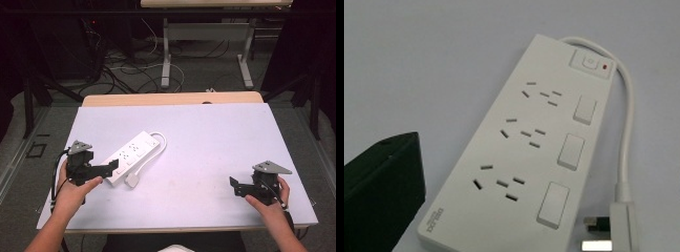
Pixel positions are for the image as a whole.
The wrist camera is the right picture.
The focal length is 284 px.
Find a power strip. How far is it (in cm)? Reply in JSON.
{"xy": [519, 174], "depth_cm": 18.9}
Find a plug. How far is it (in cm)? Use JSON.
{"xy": [613, 235], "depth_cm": 16.9}
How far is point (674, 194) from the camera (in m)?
0.226
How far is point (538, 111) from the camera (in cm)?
22.2
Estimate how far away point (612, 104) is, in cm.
27.1
